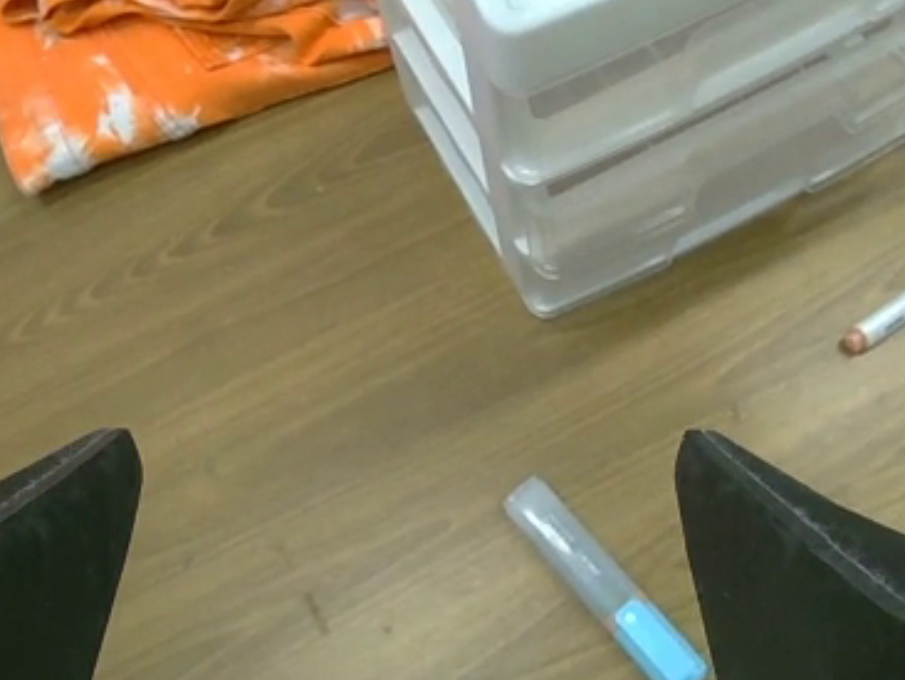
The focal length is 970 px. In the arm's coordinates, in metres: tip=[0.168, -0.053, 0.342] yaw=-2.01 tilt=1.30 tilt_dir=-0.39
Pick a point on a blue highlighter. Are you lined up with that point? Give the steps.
Blue highlighter: at (666, 656)
Where the gripper would land if lowered vertically: (536, 655)
Error right in the picture ≈ 0.059 m
Error up in the picture ≈ -0.003 m
Picture right, in the arm's axes = (cos(yaw), sin(yaw)) = (cos(-2.01), sin(-2.01)) = (-0.425, -0.905)
Picture up, in the arm's axes = (-sin(yaw), cos(yaw)) = (0.905, -0.425)
Move = error right · picture right + error up · picture up = 0.059 · (-0.425, -0.905) + (-0.003) · (0.905, -0.425) = (-0.028, -0.052) m
New position = tip + move = (0.168, -0.053) + (-0.028, -0.052) = (0.140, -0.105) m
Distance to move = √((-0.028)² + (-0.052)²) = 0.059 m
Lined up (within 0.02 m)? 0.059 ≥ 0.02, so no
